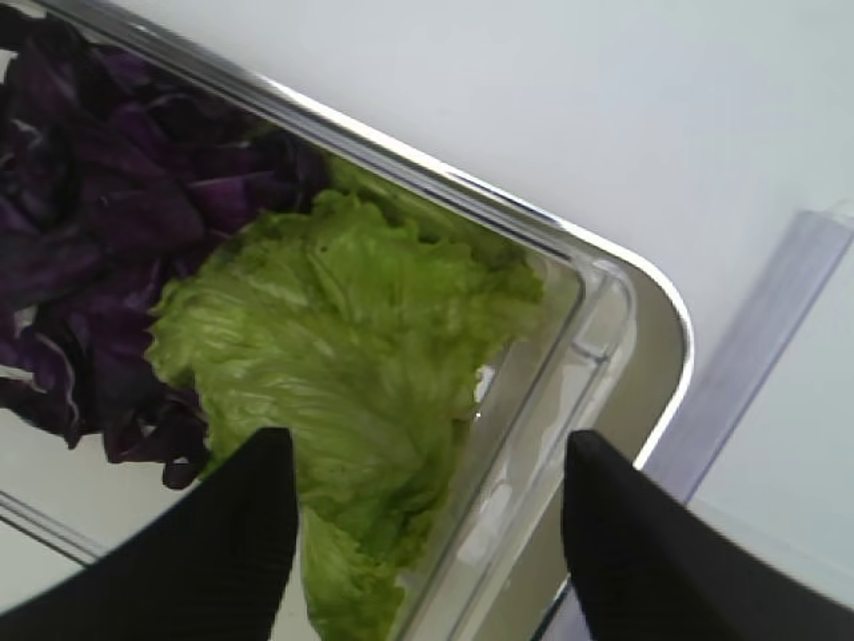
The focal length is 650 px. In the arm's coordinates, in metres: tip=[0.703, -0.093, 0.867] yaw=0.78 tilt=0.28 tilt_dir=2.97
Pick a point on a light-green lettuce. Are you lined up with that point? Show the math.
Light-green lettuce: pixel (348, 362)
Where the gripper would land: (459, 365)
Error right in the image ≈ -0.029 m
Error up in the image ≈ 0.001 m
Image right, in the arm's axes = (cos(yaw), sin(yaw)) = (cos(0.78), sin(0.78)) = (0.711, 0.703)
Image up, in the arm's axes = (-sin(yaw), cos(yaw)) = (-0.703, 0.711)
Move = error right · image right + error up · image up = -0.029 · (0.711, 0.703) + 0.001 · (-0.703, 0.711) = (-0.021, -0.020) m
New position = tip + move = (0.703, -0.093) + (-0.021, -0.020) = (0.682, -0.113) m
Distance to move = √((-0.021)² + (-0.020)²) = 0.029 m
Lined up (within 0.02 m)? 0.029 ≥ 0.02, so no
